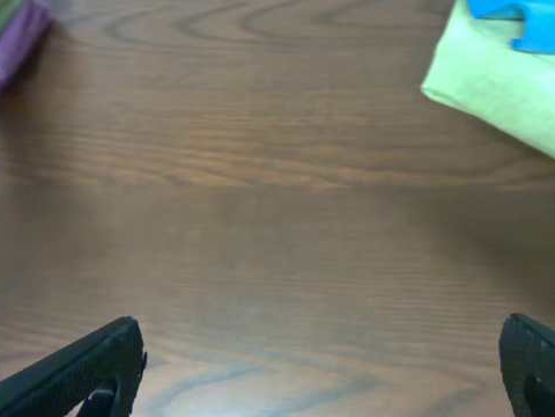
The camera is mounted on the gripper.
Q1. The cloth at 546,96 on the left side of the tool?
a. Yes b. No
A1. b.

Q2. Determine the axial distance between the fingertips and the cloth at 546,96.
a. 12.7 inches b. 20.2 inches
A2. a.

